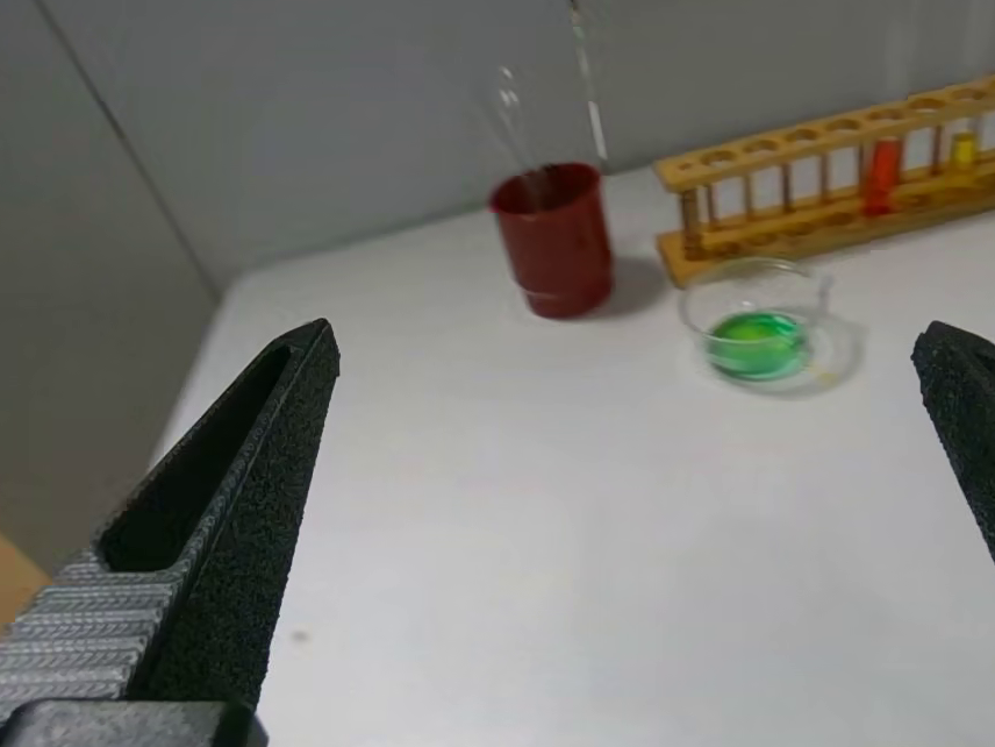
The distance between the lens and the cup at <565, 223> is twenty inches.
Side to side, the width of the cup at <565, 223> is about three inches.
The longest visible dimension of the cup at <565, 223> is four inches.
